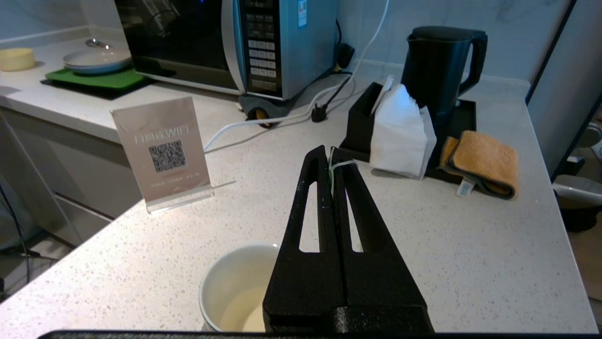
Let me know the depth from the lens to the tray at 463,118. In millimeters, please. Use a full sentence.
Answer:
Looking through the camera, the tray at 463,118 is about 675 millimeters away.
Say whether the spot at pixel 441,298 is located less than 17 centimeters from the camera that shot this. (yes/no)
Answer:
no
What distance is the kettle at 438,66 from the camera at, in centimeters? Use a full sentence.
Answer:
From the viewpoint of this photo, the kettle at 438,66 is 60.1 centimeters away.
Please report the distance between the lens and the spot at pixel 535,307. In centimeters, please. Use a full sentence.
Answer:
Relative to the camera, the spot at pixel 535,307 sits at a depth of 33.8 centimeters.
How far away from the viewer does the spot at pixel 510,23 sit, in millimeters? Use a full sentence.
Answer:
The camera is separated from the spot at pixel 510,23 by 738 millimeters.
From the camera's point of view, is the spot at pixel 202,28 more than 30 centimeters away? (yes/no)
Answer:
yes
